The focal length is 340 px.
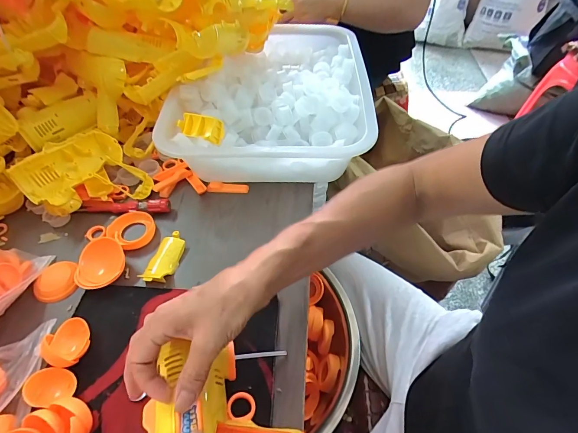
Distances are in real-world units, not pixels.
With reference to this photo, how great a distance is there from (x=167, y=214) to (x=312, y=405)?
0.37 meters

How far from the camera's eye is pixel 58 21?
0.47 m

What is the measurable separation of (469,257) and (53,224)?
66.2 cm

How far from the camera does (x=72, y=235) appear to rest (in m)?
0.46

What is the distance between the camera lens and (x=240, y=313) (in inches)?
10.00

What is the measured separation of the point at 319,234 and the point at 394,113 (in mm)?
622

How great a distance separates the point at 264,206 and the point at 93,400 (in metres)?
0.29

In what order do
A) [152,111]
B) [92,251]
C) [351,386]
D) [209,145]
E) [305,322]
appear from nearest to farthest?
[305,322]
[92,251]
[209,145]
[351,386]
[152,111]

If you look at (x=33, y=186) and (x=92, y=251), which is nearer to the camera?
(x=92, y=251)

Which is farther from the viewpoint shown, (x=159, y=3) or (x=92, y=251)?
(x=159, y=3)

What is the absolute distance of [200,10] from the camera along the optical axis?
48.5 centimetres

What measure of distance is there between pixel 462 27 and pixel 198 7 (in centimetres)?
213.7

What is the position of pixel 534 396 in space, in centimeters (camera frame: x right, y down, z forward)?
(15.0, 11.0, 20.6)

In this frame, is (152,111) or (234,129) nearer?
(234,129)

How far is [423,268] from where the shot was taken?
0.65 m

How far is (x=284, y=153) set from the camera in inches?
16.29

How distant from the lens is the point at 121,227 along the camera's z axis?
1.490ft

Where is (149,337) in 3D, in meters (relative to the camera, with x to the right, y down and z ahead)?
(-0.107, 0.093, 0.258)

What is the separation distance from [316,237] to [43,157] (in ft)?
1.31

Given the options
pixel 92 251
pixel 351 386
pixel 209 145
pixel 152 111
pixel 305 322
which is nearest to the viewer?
pixel 305 322

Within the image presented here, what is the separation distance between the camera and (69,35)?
487 millimetres

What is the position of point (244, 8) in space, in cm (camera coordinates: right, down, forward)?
(-6.9, -32.3, 52.1)

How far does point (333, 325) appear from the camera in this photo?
22.46 inches
